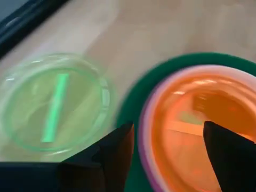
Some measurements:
Input: Right or left: which way to slide the gripper toward the lime plate near (52, 107)?
Output: Left.
Input: What is the projected distance from the fingertips to the lime plate near (52, 107) along the approach direction? No need to be exact.
Output: 11 centimeters.
